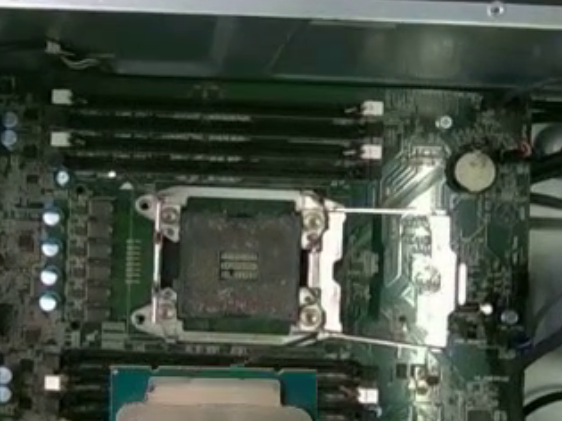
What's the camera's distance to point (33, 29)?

It's roughly 0.251 metres from the lens.

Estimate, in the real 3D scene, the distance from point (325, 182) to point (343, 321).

Around 0.068 metres, point to point.

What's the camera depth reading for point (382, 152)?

About 0.362 metres from the camera.

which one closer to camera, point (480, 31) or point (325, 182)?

Point (480, 31) is the nearer one.

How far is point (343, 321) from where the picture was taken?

Its depth is about 0.350 metres.

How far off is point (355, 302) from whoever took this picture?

I'd say 0.360 metres.

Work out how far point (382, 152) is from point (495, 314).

approx 0.098 metres

